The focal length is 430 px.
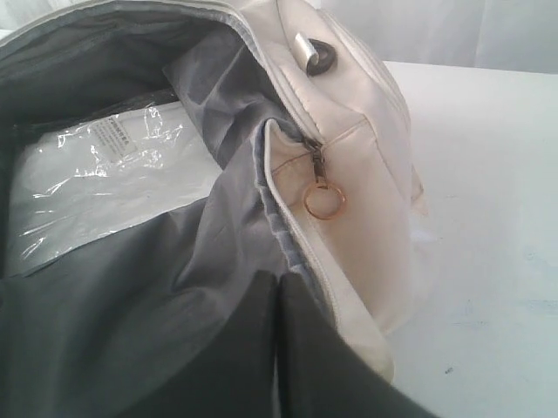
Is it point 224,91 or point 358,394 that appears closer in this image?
point 358,394

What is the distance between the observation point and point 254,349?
7.8 cm

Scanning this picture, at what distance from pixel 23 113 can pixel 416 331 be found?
1.488 feet

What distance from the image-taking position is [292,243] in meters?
0.21

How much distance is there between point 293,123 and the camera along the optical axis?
28.7 centimetres

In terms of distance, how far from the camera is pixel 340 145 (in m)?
0.28

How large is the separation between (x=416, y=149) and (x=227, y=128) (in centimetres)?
25.1

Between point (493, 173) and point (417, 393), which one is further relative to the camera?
point (493, 173)

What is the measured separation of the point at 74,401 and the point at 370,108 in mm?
276

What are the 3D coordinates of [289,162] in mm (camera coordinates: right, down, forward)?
(7, -21, 288)

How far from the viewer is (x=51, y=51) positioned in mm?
441

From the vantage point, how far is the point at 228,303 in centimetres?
30.8

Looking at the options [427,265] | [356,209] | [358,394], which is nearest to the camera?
[358,394]

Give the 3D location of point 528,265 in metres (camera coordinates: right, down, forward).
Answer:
(0.225, 0.064, 0.391)

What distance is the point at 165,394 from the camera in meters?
0.06

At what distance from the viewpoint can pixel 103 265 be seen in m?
0.33

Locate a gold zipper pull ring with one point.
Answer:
[324, 202]

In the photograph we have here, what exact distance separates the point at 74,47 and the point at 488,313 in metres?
0.47
